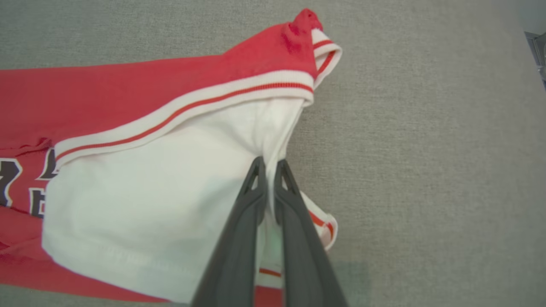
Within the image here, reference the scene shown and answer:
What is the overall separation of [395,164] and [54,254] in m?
0.251

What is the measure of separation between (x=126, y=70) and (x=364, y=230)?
0.733 ft

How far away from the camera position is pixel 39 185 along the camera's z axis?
143mm

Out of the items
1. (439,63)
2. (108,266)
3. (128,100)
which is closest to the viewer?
(108,266)

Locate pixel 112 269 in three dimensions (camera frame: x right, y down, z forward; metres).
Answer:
(-0.103, 0.077, 0.129)

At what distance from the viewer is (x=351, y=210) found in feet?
0.499

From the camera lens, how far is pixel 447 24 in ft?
0.645

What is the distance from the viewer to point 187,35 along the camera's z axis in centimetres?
17.6

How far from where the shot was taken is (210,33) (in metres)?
0.177

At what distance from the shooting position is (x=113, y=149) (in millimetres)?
149

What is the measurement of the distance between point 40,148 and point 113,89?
0.233 feet

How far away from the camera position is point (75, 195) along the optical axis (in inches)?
5.53

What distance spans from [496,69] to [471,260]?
0.175 meters

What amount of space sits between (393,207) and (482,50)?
183 mm

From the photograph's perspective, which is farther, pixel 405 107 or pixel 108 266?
pixel 405 107

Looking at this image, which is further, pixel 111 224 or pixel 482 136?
pixel 482 136

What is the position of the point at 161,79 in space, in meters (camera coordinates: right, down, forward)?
(-0.088, -0.056, 0.165)

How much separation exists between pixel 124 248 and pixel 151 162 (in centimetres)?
6.0

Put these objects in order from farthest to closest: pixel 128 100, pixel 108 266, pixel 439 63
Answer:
pixel 439 63, pixel 128 100, pixel 108 266

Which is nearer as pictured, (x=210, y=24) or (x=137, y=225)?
(x=137, y=225)

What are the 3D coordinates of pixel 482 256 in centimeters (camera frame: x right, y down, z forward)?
(16.1, 8.2, 15.0)

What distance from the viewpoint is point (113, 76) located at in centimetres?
16.5

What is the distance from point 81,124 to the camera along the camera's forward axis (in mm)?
156
